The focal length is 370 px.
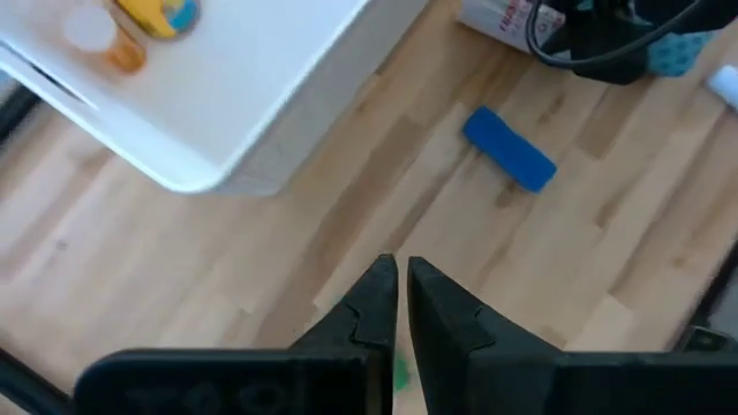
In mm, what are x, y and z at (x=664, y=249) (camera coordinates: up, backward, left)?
(-45, -430, -342)

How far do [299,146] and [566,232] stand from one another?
0.314 metres

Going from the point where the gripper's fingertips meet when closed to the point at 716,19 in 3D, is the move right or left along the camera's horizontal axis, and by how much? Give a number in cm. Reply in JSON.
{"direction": "right", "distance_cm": 21.2}

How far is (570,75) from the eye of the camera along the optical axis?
440 mm

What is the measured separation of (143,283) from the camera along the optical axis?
39.5 cm

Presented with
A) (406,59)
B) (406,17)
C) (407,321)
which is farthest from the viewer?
(406,59)

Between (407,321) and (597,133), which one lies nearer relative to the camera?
(407,321)

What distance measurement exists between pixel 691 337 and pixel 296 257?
1.453 ft

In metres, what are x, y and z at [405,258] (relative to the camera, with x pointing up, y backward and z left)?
(-0.053, -0.413, -0.037)

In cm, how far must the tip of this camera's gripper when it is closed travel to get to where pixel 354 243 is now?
30.3

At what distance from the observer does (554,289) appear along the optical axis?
0.420m

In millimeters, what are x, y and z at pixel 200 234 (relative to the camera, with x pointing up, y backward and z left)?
(-26, -402, 186)

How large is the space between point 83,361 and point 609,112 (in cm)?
64.7

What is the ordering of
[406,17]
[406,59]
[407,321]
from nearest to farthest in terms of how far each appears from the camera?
1. [407,321]
2. [406,17]
3. [406,59]

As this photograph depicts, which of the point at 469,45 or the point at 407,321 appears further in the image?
the point at 469,45

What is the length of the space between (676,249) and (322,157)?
0.424 metres

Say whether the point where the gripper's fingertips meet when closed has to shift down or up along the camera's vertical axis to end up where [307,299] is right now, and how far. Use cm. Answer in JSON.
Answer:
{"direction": "down", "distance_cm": 7.7}

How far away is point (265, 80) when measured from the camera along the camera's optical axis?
412 millimetres

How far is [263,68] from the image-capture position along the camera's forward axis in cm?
41.3

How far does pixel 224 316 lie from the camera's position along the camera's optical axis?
397 millimetres

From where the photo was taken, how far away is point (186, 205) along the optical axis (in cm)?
40.3

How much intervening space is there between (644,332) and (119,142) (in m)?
0.529

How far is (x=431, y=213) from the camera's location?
418 millimetres

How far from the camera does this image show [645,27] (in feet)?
0.982

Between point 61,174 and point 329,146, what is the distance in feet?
0.948

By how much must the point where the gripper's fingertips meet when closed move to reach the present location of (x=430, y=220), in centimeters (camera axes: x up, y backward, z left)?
(0.8, -30.8, -5.6)

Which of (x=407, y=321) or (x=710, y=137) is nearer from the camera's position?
(x=407, y=321)
